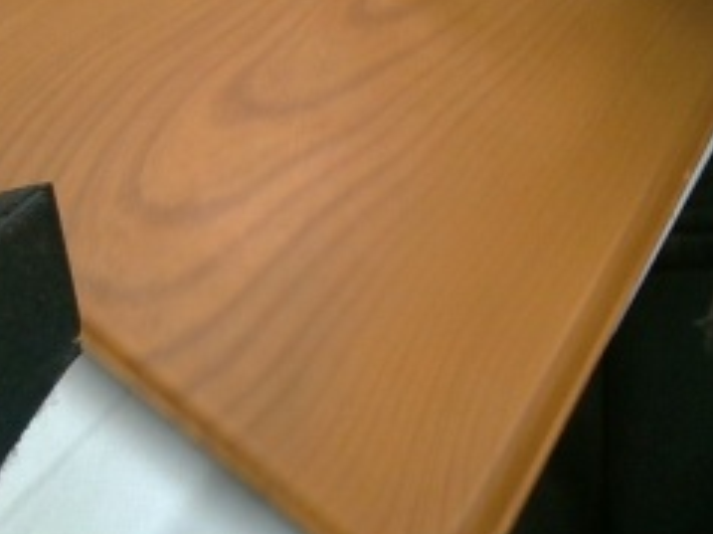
Depth check: is pixel (76,443) in front of pixel (335,105) from the camera's point of view? Answer yes or no. Answer: Yes.
Give an estimate of the distance between the tray near (314,210) and pixel (574,437). Answer: 5.4 inches.
Determine the distance from pixel (49,526) to pixel (335,105). Answer: 6.4 inches.
